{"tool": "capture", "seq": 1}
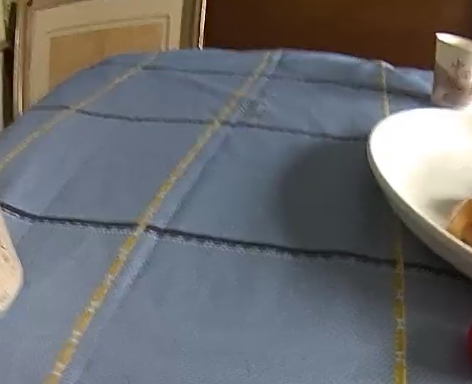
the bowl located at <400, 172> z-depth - 12.0in
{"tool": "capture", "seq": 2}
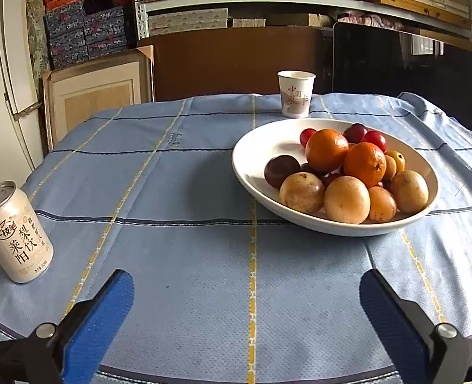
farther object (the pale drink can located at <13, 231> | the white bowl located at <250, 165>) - the white bowl
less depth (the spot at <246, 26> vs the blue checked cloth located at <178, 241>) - the blue checked cloth located at <178, 241>
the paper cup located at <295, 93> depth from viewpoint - 19.4in
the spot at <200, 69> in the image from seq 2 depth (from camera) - 49.2in
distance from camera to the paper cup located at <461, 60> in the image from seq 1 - 17.2in
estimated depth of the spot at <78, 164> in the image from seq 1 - 13.8in
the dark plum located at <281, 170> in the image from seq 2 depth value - 11.6in
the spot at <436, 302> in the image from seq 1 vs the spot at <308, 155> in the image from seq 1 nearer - the spot at <436, 302> in the image from seq 1
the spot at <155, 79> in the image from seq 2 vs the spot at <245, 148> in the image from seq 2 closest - the spot at <245, 148> in the image from seq 2
